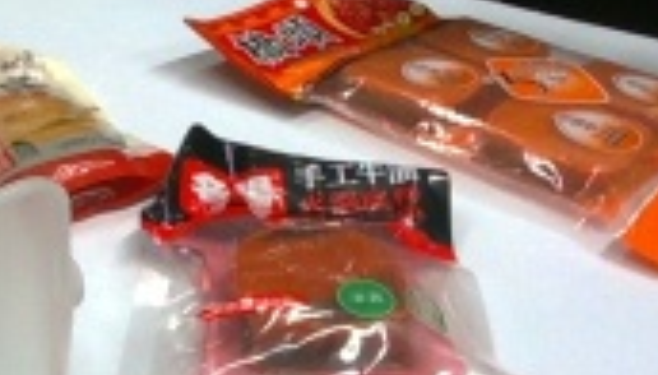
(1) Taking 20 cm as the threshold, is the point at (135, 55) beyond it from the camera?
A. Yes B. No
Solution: A. Yes
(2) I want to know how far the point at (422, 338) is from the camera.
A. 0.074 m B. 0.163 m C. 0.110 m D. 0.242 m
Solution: D. 0.242 m
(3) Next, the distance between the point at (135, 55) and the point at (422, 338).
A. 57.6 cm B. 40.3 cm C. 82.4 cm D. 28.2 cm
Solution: D. 28.2 cm
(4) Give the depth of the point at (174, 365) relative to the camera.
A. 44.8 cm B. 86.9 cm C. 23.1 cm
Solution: C. 23.1 cm
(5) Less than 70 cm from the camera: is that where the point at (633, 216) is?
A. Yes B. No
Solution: A. Yes
